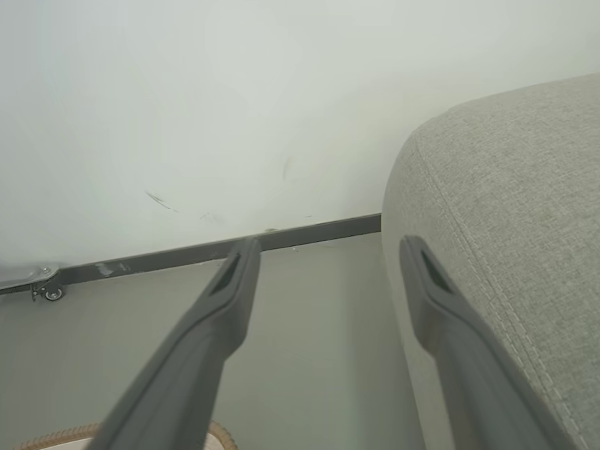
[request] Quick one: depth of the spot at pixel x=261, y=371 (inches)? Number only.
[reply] 22.6
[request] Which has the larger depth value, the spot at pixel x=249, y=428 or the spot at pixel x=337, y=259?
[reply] spot at pixel x=337, y=259
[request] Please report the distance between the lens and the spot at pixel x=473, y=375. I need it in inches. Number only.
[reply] 2.6
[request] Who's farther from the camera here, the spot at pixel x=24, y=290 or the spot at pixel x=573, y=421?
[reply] spot at pixel x=24, y=290
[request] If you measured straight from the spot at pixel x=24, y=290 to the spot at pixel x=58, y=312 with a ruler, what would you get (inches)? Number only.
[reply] 6.3
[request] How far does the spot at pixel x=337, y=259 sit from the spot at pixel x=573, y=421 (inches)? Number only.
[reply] 24.2
